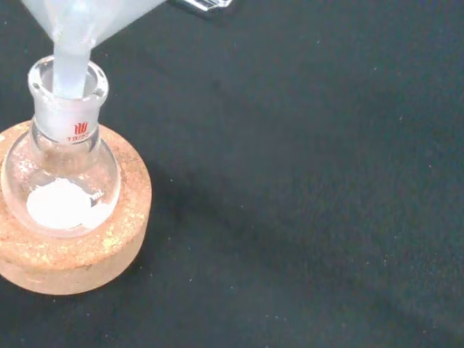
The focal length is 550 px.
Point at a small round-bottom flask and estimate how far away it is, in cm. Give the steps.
Position in the image: (61, 171)
Opposite edges: (12, 146), (108, 146)
Apparent span = 108 − 12 = 96 px
True span ≈ 3.9 cm
Depth = focal length × true span / apparent span = 550 × 3.9 / 96 = 22.3 cm
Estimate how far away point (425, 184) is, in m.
0.32
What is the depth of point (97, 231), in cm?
23.4
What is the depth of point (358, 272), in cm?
28.1
